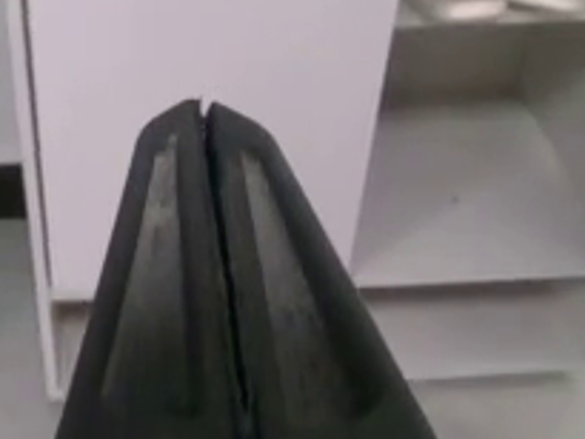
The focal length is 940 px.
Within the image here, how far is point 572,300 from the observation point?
0.932 m

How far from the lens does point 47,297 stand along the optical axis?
762 millimetres

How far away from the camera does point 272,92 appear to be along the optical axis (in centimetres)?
67.2

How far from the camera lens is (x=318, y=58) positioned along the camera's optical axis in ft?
2.168

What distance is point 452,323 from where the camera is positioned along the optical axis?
939mm

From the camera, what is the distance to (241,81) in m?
0.660

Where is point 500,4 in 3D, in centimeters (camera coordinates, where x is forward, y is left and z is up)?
(72.9, -14.6, 15.8)

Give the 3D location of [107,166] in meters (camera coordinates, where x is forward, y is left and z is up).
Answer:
(0.681, 0.137, 0.038)

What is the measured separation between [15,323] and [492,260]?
0.450 metres

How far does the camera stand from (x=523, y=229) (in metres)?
0.883

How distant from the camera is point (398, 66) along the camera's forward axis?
38.59 inches

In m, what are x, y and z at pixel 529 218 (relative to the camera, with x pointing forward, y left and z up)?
(0.894, -0.201, 0.003)

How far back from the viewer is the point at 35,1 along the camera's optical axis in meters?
0.583
